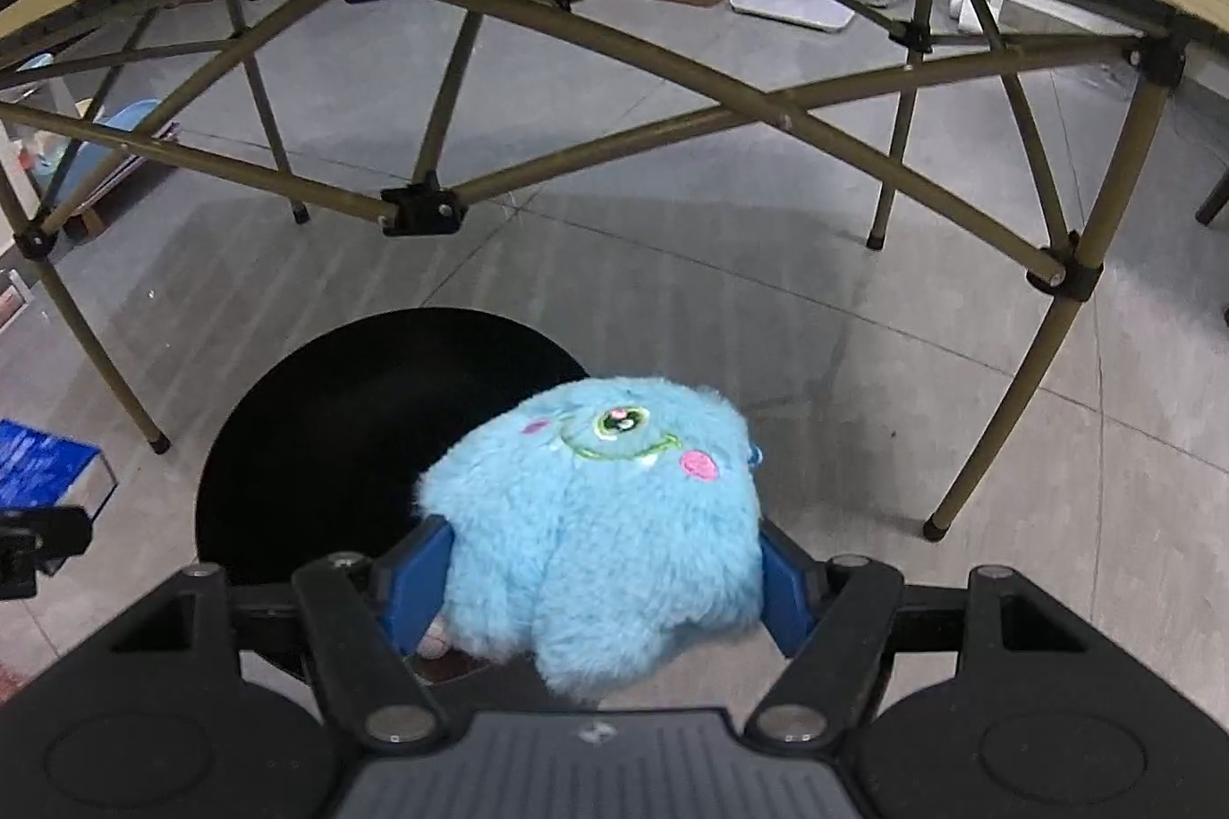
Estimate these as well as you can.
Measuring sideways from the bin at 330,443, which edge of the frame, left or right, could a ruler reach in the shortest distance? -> left
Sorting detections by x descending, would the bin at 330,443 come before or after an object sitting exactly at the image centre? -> after
